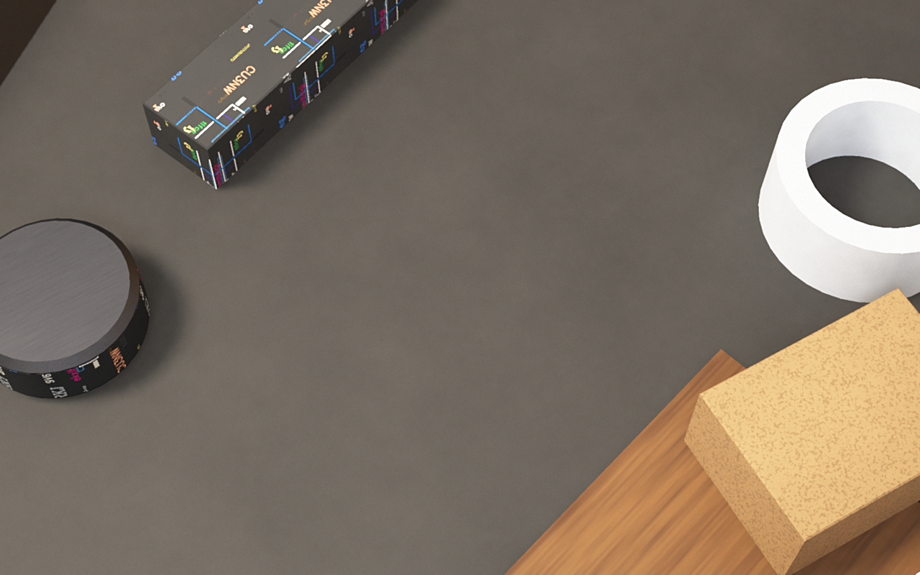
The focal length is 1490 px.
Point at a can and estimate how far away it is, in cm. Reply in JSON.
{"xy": [67, 307], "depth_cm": 70.0}
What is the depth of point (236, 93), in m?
0.761
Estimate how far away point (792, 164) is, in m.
0.728
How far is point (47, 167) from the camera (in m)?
0.782
